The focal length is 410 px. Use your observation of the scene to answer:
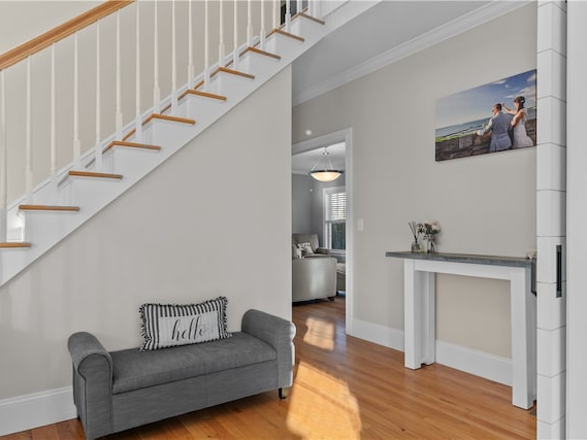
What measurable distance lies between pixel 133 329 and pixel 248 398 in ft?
2.89

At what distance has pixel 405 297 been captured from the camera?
332 cm

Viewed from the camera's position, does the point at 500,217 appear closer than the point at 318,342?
Yes

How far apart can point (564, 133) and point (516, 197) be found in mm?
2287

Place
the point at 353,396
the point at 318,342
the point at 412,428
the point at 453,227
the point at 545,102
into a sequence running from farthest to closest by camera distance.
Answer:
the point at 318,342
the point at 453,227
the point at 353,396
the point at 412,428
the point at 545,102

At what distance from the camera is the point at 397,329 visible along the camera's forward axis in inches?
148

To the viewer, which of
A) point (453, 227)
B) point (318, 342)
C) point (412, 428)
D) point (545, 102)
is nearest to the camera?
point (545, 102)

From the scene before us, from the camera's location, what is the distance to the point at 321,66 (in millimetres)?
4136

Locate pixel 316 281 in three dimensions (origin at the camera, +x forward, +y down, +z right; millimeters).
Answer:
(6149, 928, 338)

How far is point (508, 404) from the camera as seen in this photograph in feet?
8.60

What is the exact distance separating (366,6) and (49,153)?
109 inches

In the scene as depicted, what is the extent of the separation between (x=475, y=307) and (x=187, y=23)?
12.0 ft

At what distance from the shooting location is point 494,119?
3066 mm

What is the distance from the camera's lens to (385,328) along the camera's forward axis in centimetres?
387

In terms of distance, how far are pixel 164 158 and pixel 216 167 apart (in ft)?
1.30

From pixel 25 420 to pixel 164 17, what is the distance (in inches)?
138

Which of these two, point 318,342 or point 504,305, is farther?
point 318,342

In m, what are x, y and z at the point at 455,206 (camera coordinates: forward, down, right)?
(3.32, -0.11, 1.30)

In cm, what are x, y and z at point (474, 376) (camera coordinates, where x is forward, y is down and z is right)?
(311, 118, 136)

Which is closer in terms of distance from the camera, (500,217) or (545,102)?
(545,102)

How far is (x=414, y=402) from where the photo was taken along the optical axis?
8.64 feet

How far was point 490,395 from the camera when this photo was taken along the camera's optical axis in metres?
2.76

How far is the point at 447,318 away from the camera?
3.38m
